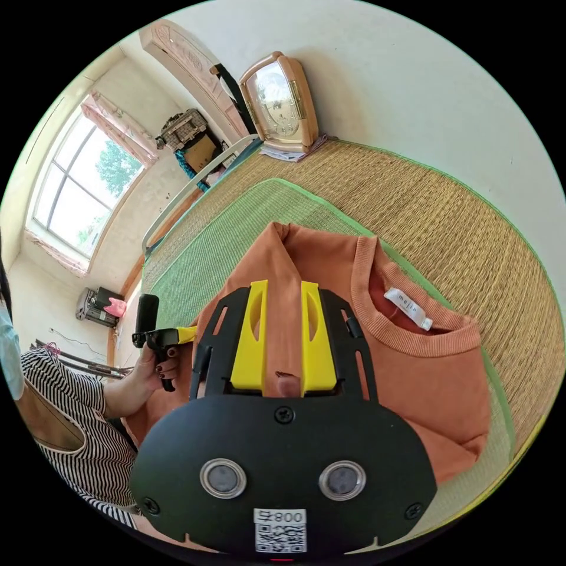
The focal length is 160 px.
Prompt: Need the farther of the point at (200,248) and the point at (176,215) from the camera. Tell me briefly.
Response: The point at (176,215) is farther.

Prompt: Which is closer to the camera if you compare the point at (296,355) and the point at (162,218)? Tell me briefly.
Response: The point at (296,355), I think.

Prompt: Does the point at (292,239) appear closer to the camera than the point at (204,186) in this picture?
Response: yes

Prompt: Say the depth of the point at (161,321). Tell me briefly.
Response: About 433 millimeters from the camera.

Prompt: Next, the distance between the point at (296,355) and the point at (200,248). Tell me briefly.
Response: roughly 445 millimeters

Prompt: How long would a straight line from the point at (176,215) to the point at (292,239) be? Tell me briefly.
Response: It's about 2978 millimeters.

